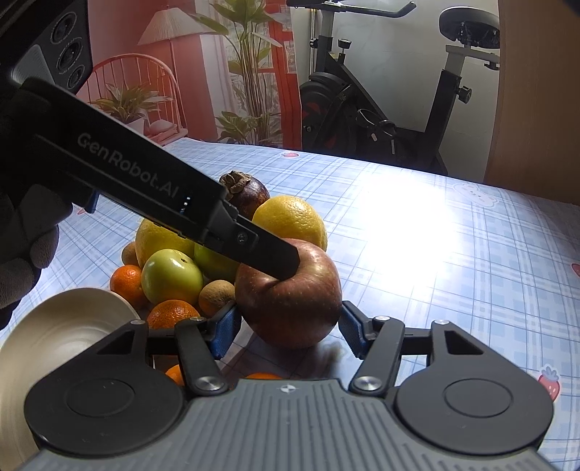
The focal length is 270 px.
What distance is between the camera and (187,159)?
47.4cm

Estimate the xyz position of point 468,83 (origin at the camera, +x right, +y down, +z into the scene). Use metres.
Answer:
(0.732, -0.630, 0.772)

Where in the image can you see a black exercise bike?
(381,120)

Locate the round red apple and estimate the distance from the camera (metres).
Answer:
(290,301), 0.115 metres

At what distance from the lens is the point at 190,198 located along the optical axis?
0.079m

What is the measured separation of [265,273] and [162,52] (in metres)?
0.961

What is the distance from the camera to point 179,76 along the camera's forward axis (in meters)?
0.771

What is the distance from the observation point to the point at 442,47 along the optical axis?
2.507ft

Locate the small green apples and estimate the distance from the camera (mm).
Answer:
(172, 277), 173 mm

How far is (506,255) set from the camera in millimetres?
196

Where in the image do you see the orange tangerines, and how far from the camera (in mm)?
[125,283], 183 mm

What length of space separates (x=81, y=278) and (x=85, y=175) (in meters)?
0.255

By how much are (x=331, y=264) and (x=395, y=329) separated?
0.172 feet

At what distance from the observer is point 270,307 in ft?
0.379

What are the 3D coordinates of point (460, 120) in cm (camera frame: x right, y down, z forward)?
(73.8, -50.7, 90.1)

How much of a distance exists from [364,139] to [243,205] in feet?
3.141

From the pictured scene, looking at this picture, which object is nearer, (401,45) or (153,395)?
(153,395)

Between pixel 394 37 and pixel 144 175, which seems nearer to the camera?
pixel 144 175

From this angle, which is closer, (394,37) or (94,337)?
(94,337)

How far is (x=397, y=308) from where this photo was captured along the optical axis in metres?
0.177

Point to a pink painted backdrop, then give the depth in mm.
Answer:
(145, 91), 731 mm

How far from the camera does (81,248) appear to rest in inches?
11.15

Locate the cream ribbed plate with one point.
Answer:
(54, 333)
